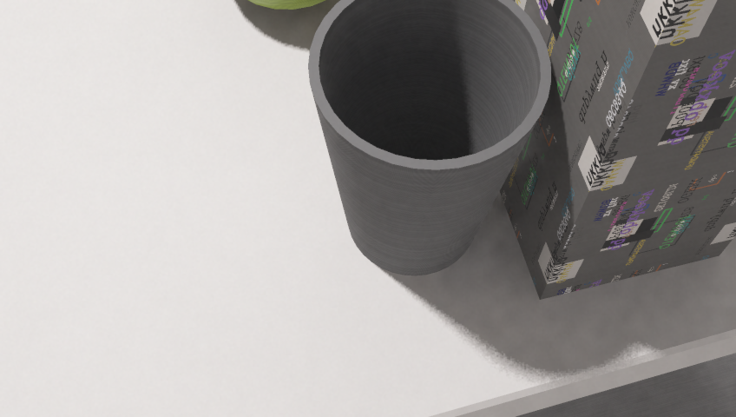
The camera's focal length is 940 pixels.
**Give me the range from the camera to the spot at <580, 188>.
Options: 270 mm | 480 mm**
270 mm

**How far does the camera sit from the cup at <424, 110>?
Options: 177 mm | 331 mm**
331 mm

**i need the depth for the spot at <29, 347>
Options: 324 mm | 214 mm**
324 mm

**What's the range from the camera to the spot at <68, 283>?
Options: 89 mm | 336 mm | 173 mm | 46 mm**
336 mm

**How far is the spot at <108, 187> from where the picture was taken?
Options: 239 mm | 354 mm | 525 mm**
354 mm

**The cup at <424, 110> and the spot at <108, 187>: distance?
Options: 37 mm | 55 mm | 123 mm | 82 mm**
123 mm

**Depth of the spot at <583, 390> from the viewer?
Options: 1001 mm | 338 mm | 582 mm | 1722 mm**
338 mm

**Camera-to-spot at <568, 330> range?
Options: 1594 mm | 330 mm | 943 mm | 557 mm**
330 mm

